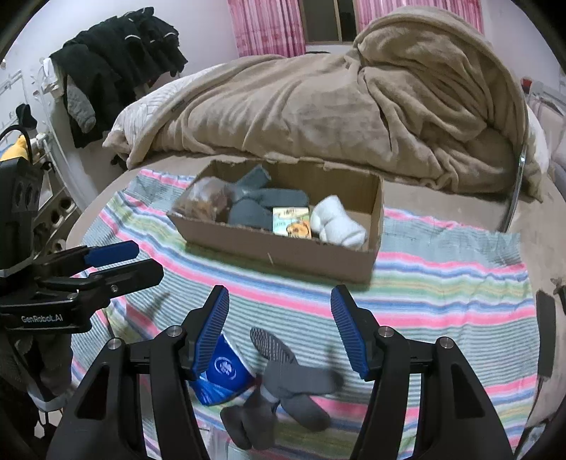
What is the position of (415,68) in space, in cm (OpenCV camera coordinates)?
(26.6, -31.4, 26.8)

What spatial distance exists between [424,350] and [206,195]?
0.245 metres

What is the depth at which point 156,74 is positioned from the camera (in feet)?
3.063

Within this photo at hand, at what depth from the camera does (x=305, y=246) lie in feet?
0.633

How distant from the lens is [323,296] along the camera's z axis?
0.690ft

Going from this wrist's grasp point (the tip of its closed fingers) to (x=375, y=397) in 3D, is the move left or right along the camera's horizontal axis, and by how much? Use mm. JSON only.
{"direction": "right", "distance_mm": 27}

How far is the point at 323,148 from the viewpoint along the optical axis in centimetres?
41.0

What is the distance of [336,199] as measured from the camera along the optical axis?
253 millimetres

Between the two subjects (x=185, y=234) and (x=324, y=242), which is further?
(x=185, y=234)

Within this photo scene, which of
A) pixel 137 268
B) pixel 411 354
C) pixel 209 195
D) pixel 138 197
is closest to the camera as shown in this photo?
pixel 411 354

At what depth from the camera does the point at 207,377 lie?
0.506 feet

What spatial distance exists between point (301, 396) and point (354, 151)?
1.314 ft

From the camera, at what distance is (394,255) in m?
0.230

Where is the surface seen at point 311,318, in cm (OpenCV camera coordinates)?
(3.1, 8.7, 19.6)

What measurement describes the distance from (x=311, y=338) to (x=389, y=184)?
0.324 metres

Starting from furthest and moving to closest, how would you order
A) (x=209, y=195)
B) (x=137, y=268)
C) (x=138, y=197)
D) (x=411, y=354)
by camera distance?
(x=138, y=197), (x=209, y=195), (x=137, y=268), (x=411, y=354)

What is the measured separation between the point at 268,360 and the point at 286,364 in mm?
16

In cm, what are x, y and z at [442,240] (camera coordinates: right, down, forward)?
(22.4, 1.6, 23.3)

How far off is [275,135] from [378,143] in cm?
21.5

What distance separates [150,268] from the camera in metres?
0.167

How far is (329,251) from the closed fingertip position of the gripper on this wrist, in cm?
7.4

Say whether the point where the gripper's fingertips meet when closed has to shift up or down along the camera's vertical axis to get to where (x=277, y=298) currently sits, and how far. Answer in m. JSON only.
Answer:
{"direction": "down", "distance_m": 0.035}

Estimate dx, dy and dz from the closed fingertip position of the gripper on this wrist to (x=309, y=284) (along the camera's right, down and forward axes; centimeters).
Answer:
(3.1, 2.2, 9.2)

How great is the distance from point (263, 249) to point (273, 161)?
0.130 metres

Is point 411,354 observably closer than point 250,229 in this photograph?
Yes

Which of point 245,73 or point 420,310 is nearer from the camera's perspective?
point 420,310

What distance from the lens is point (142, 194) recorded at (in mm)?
382
